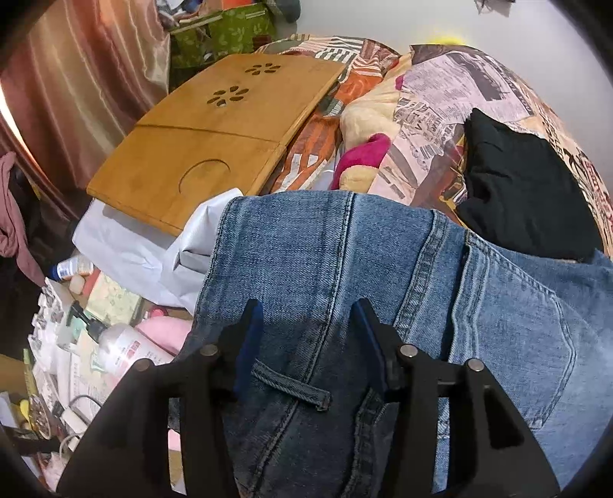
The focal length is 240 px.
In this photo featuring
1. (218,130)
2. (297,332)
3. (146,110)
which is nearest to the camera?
(297,332)

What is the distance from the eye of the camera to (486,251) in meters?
0.112

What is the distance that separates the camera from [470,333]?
0.098 metres

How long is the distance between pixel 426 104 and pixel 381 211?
320 mm

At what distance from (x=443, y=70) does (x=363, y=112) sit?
0.863 ft

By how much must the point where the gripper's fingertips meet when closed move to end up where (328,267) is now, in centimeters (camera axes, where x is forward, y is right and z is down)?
(-1.9, 1.1, -2.6)

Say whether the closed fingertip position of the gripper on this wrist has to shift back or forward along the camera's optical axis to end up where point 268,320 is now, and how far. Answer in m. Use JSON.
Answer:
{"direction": "back", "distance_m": 0.023}

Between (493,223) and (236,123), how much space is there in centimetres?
35.0

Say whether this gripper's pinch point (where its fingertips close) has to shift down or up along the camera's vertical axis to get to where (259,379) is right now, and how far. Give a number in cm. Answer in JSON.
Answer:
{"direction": "down", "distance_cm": 2.6}

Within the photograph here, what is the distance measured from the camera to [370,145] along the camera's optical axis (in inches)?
8.36

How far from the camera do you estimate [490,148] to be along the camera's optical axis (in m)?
0.218

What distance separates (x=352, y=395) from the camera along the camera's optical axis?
0.092 metres

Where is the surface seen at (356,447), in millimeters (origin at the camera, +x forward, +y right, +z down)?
(79, 23, 93)

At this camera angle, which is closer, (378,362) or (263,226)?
(378,362)

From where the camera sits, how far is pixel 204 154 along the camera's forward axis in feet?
0.908

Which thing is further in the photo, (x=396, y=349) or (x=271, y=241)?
(x=271, y=241)

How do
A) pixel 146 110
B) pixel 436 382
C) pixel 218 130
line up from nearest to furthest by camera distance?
1. pixel 436 382
2. pixel 218 130
3. pixel 146 110

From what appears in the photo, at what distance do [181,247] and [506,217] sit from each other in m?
0.309

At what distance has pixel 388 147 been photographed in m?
0.203

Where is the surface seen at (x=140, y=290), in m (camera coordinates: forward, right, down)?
(0.290, -0.254, 0.065)

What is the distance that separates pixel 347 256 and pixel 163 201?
9.66 inches

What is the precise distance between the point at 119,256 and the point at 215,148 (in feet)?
0.821

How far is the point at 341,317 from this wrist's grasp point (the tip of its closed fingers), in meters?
0.030

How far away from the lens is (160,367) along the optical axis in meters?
0.064

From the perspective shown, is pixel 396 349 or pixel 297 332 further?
pixel 297 332

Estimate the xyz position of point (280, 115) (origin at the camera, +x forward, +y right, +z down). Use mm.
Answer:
(310, -39, -197)

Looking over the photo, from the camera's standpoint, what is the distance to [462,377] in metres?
0.059
